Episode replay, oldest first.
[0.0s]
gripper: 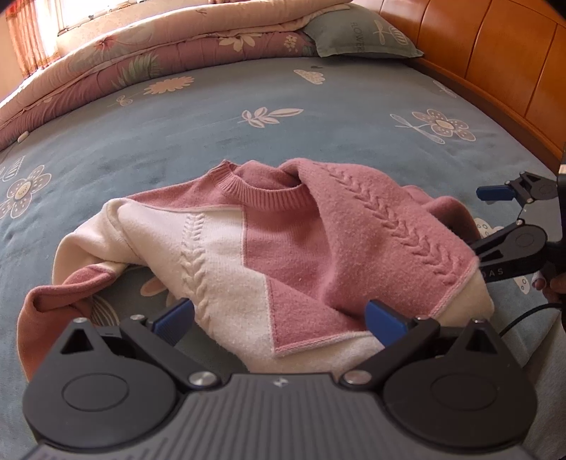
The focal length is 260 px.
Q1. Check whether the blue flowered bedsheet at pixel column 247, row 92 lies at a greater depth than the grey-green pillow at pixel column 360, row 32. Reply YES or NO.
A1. NO

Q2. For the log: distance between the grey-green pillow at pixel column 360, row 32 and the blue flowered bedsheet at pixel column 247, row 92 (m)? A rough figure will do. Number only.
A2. 0.52

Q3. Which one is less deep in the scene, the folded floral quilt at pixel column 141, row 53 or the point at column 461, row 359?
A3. point at column 461, row 359

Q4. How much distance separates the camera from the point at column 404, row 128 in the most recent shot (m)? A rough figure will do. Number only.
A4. 0.44

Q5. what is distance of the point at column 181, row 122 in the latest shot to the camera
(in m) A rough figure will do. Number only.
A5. 0.44

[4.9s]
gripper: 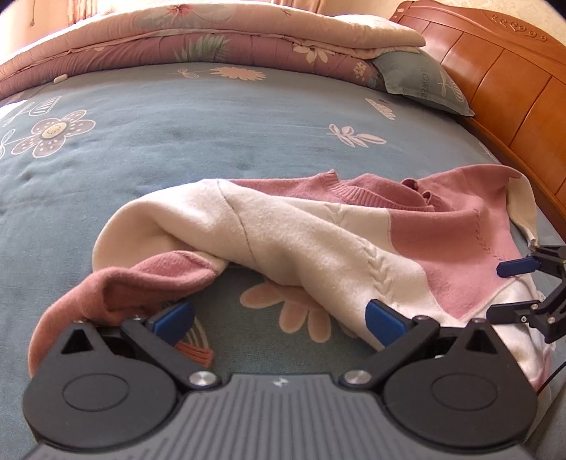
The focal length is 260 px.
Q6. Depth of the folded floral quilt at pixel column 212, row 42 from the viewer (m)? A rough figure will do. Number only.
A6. 0.61

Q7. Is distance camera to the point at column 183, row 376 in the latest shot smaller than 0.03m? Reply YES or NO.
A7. NO

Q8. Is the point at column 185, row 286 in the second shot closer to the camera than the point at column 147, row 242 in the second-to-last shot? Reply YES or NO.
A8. YES

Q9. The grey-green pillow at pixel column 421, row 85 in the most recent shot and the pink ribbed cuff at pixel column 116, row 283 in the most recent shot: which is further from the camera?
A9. grey-green pillow

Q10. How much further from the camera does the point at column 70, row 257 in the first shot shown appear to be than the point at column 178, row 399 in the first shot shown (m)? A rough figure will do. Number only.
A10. 0.17

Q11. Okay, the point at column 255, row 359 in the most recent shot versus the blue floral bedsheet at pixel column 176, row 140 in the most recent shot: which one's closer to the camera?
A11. point at column 255, row 359 in the most recent shot

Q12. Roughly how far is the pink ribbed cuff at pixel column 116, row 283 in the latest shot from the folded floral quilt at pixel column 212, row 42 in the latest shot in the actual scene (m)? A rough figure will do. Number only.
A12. 0.81

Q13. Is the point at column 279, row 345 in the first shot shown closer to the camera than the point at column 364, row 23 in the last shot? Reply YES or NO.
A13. YES

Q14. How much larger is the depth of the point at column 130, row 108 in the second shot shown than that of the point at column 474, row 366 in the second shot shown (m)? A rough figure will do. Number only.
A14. 0.32

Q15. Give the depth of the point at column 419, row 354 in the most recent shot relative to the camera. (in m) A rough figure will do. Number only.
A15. 0.07

